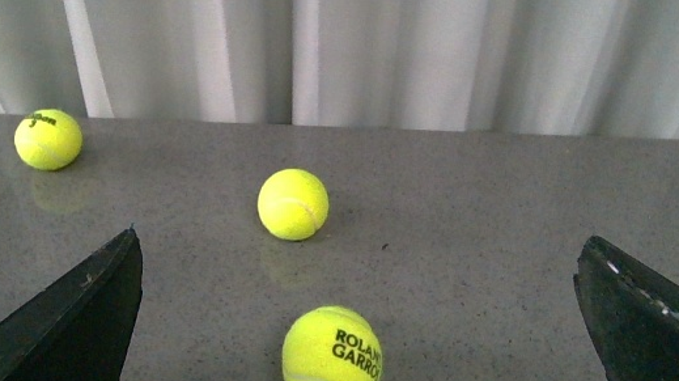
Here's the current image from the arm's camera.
### tool tip to the ball located at (331, 356), distance please
(in m)
0.258 m

